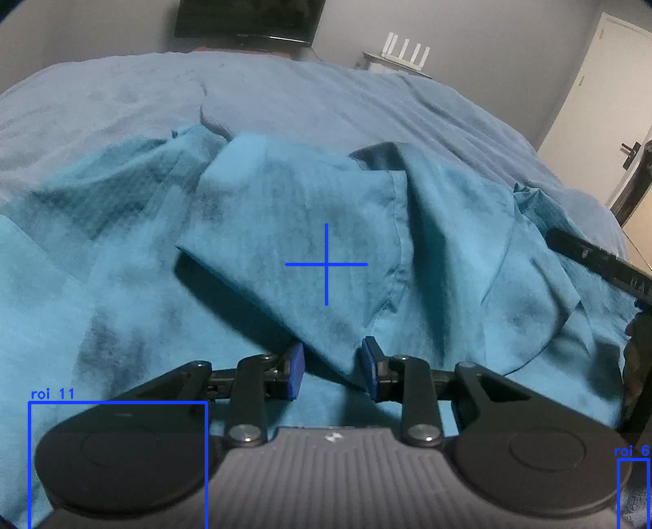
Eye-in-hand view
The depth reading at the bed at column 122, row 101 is 38.5 centimetres.
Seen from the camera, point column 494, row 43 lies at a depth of 153.5 centimetres.
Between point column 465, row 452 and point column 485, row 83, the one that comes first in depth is point column 465, row 452.
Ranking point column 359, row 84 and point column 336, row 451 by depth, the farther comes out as point column 359, row 84.
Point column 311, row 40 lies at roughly 139.2 centimetres from the camera.
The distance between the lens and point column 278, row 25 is 128.9 centimetres.
